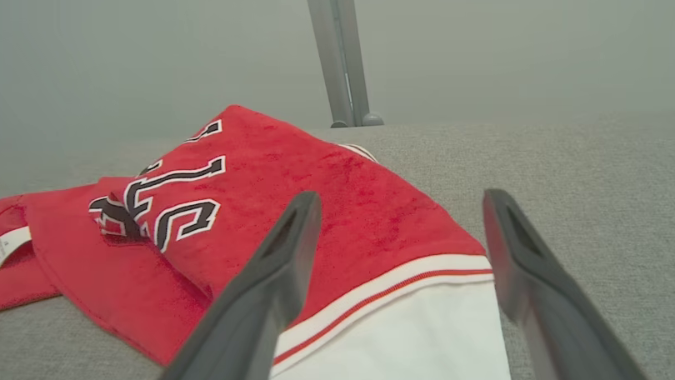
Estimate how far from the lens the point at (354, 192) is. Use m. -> Estimated at 0.251 m.
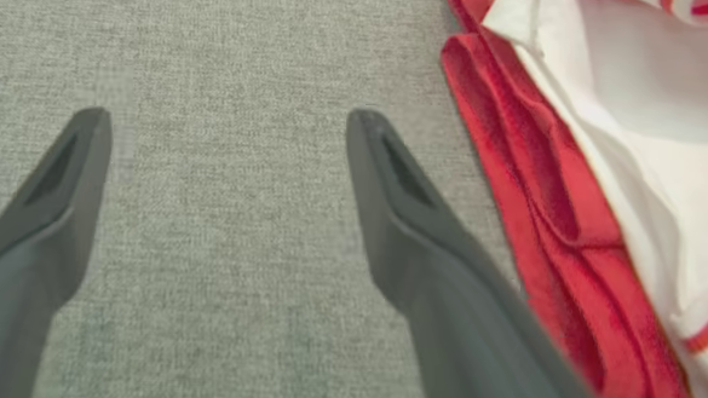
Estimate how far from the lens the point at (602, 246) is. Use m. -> Estimated at 0.157 m.
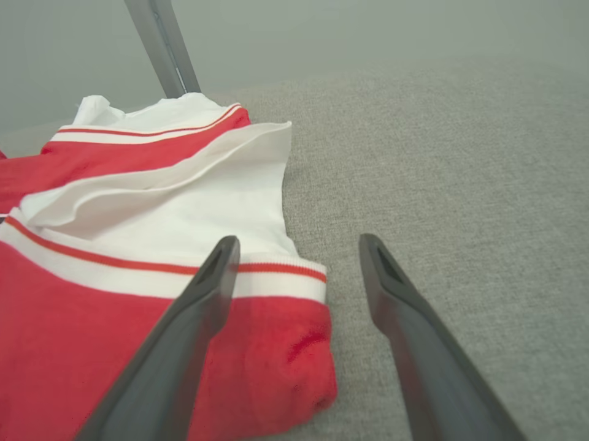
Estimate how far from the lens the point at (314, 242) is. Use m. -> Estimated at 0.151 m.
